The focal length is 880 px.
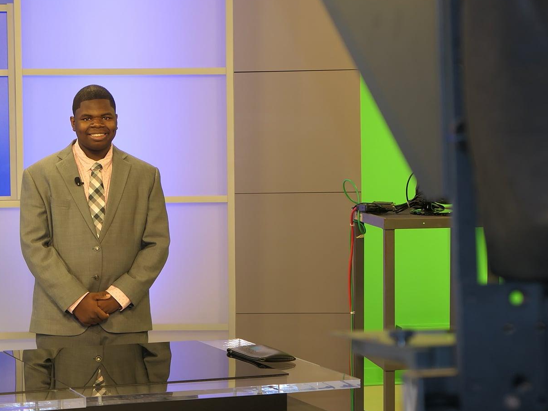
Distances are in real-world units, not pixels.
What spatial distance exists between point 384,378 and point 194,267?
4.13 feet

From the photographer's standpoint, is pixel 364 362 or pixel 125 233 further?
pixel 364 362

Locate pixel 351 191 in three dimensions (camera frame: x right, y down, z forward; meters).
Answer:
(0.42, -0.07, 4.83)

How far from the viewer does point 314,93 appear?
15.8ft

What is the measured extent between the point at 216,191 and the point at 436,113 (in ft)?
12.0

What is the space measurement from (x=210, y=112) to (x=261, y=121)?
0.40 meters

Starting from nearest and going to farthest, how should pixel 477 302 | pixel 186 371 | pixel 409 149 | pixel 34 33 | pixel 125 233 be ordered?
pixel 477 302 → pixel 409 149 → pixel 186 371 → pixel 125 233 → pixel 34 33

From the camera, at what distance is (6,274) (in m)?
4.25

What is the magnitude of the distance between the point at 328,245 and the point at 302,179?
0.39m

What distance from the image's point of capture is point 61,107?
4362 mm

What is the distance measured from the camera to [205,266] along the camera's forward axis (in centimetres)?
443

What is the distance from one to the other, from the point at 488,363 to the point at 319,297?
409 cm

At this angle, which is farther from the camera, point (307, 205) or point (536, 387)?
point (307, 205)

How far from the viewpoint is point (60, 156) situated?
3.56m

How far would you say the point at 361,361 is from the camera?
151 inches

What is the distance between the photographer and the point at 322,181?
481 centimetres

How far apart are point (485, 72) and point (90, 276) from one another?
2.87m

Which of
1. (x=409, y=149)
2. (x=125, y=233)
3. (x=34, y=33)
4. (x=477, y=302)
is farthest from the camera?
(x=34, y=33)

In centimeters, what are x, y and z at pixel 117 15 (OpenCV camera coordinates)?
(-80, -97, 449)

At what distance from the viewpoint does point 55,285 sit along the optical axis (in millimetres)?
3364

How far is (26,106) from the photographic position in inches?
171

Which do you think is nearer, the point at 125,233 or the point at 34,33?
the point at 125,233

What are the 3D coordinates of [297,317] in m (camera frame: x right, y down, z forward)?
(0.13, 0.61, 4.81)
